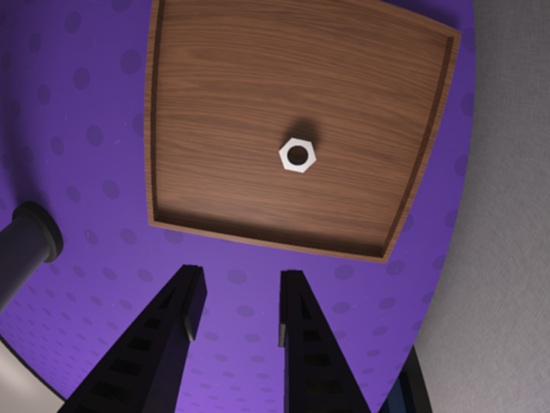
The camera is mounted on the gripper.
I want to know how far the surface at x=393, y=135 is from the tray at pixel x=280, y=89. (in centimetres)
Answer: approx 9.9 cm
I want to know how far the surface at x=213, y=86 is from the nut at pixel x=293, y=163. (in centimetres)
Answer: approx 8.8 cm
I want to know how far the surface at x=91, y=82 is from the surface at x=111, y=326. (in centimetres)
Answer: approx 37.1 cm
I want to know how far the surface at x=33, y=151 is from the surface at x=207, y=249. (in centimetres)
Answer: approx 23.9 cm
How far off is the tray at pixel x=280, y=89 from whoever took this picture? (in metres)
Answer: Somewhere near 0.205 m.
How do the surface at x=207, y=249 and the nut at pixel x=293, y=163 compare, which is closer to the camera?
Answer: The nut at pixel x=293, y=163 sits closer.
